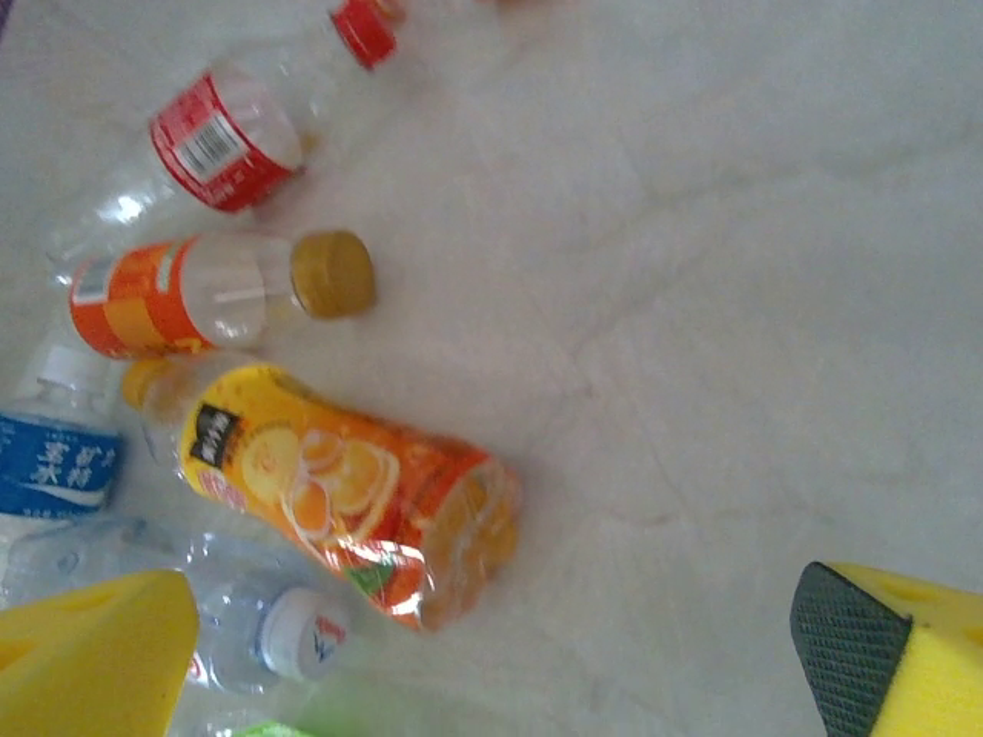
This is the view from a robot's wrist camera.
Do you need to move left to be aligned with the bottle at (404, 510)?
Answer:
yes
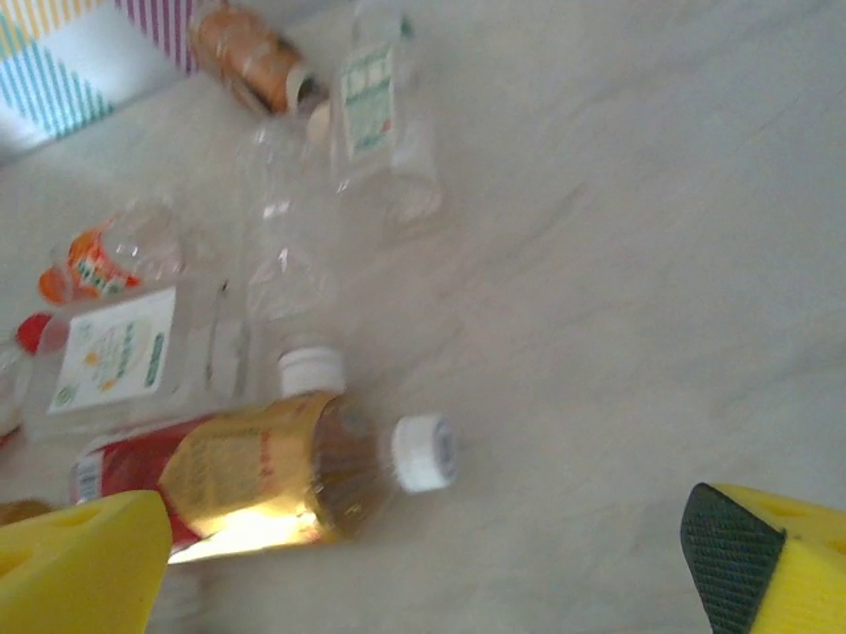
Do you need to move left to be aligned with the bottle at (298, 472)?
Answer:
yes
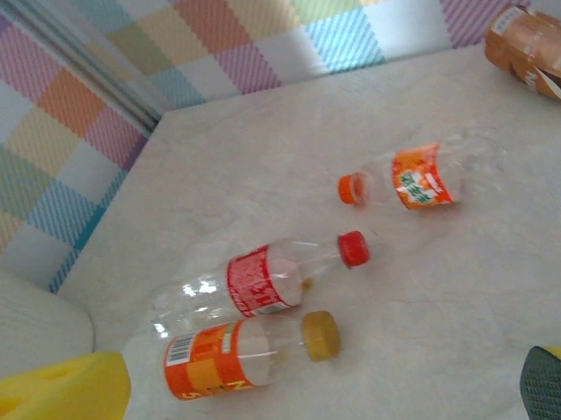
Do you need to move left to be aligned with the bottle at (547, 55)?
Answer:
no
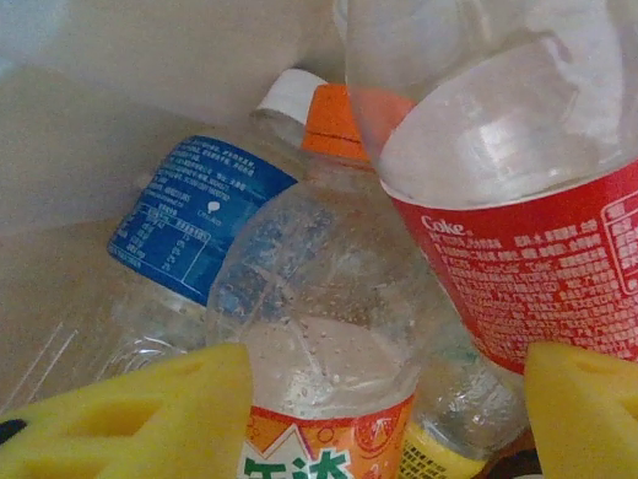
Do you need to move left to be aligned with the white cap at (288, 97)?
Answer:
yes
